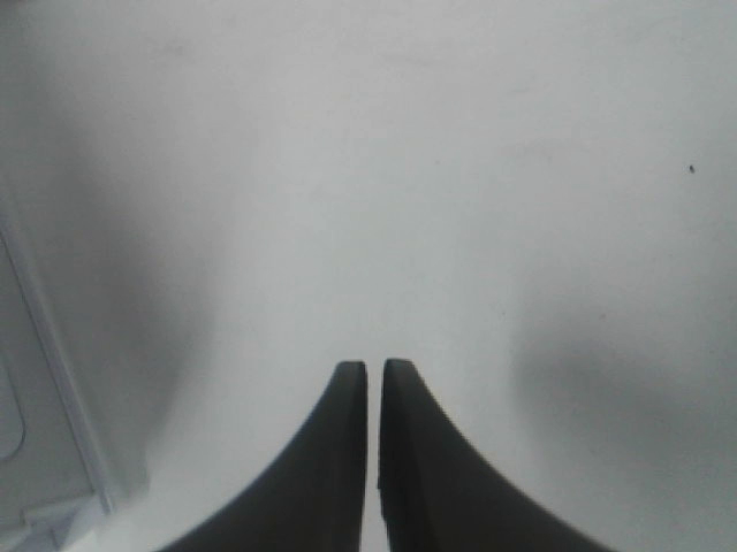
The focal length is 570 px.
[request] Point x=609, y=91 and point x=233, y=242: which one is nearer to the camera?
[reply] point x=609, y=91
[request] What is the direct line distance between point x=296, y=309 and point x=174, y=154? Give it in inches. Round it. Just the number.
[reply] 4
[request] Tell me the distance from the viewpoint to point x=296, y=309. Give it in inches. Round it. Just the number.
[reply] 9
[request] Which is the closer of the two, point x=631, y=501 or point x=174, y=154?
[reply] point x=631, y=501
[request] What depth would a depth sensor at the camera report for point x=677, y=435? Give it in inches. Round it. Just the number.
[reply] 7
